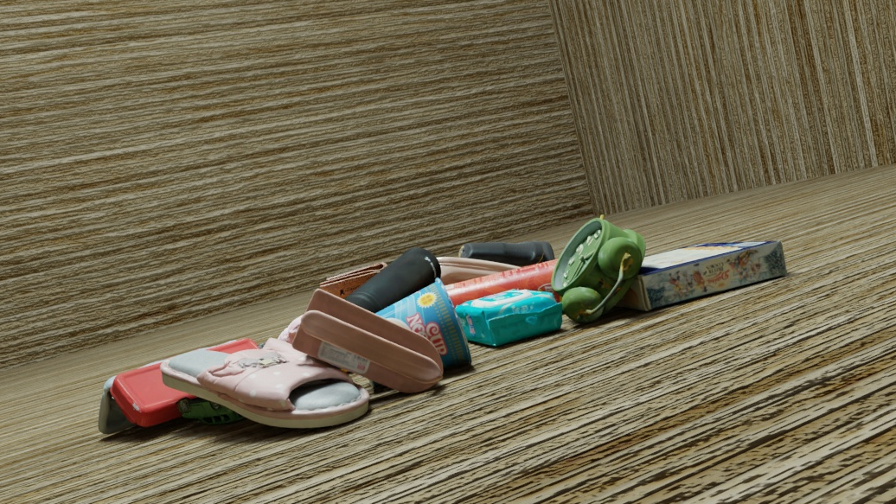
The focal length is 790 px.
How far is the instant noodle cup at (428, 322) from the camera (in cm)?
84.2
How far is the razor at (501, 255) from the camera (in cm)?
133.2
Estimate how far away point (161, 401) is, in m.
0.908
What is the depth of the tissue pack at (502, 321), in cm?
95.4
